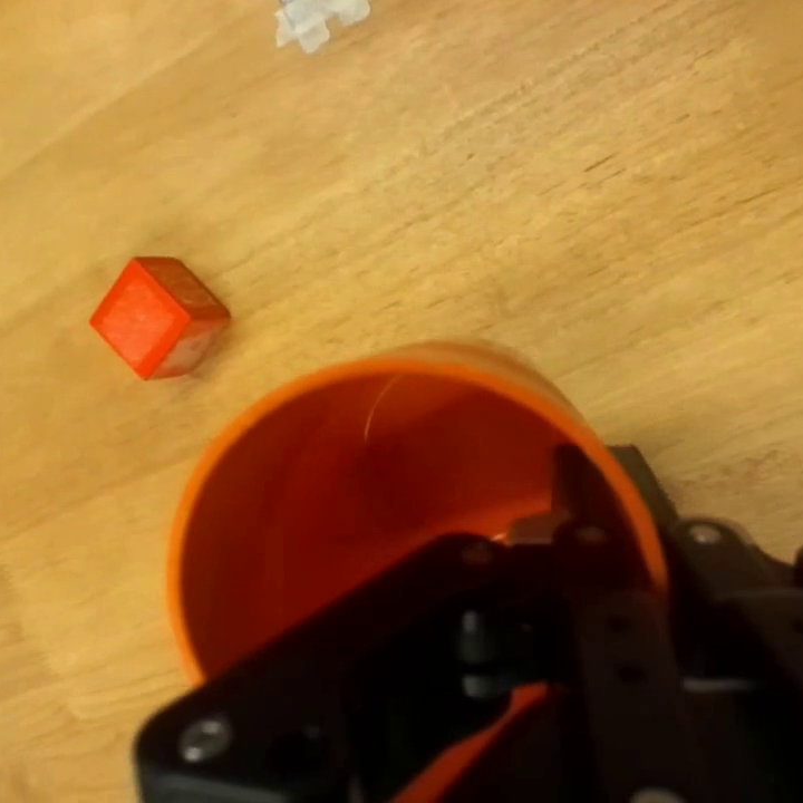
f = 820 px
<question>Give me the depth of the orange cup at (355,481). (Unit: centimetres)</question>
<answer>19.7 centimetres.</answer>
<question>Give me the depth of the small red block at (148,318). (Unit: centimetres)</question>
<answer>32.7 centimetres.</answer>
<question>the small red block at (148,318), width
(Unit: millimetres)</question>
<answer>47 millimetres.</answer>
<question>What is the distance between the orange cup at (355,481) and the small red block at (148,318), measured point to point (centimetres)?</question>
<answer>17.0 centimetres.</answer>
